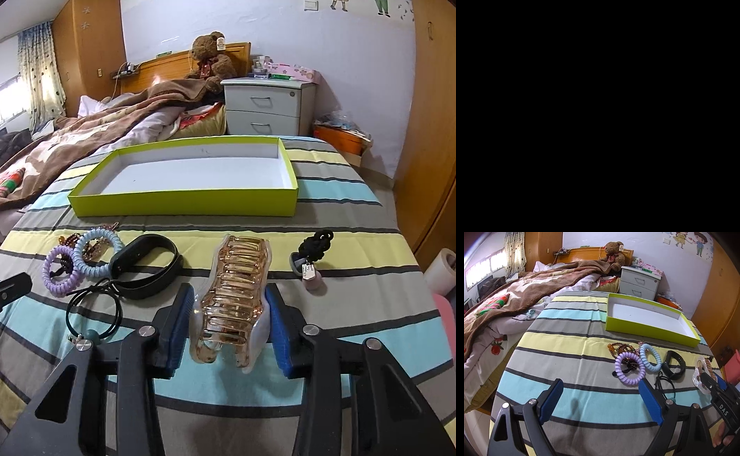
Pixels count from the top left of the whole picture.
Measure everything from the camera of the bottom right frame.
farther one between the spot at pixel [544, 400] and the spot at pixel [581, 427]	The spot at pixel [581, 427].
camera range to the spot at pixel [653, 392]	82 millimeters.
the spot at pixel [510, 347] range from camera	359 millimeters.
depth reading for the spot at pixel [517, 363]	151 millimeters.
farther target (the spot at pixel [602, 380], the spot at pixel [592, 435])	The spot at pixel [602, 380].
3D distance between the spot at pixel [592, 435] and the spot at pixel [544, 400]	79 millimeters.
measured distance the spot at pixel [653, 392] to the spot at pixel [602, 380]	83 millimeters.
